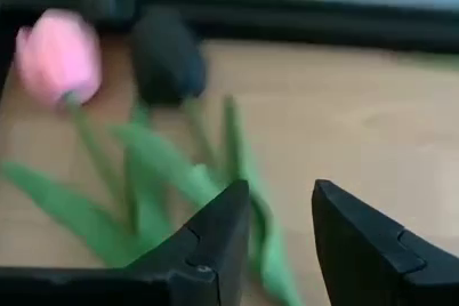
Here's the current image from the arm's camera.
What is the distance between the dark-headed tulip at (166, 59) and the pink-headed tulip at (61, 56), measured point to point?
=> 52 mm
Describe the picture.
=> Two black gripper jaws are in front of a pink tulip and a dark tulip with green stems and leaves, lying on a light wood-like surface.
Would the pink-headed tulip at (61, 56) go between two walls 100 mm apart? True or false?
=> true
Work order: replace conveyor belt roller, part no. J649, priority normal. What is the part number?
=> The part number is J649.
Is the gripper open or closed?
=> The gripper is open.
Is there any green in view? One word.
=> Yes
